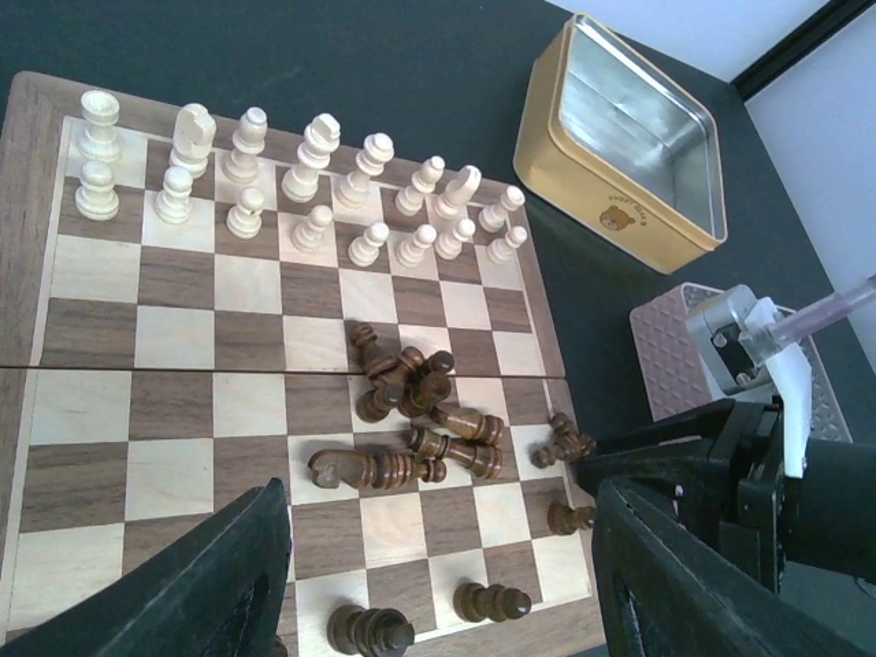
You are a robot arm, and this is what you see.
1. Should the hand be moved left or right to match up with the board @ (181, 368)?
Left
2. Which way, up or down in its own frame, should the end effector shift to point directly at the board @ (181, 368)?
Down
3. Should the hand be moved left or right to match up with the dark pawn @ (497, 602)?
Right
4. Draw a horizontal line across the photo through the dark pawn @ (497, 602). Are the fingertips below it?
No
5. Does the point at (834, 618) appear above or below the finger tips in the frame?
Below
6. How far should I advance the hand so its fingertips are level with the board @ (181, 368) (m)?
Around 0.122 m
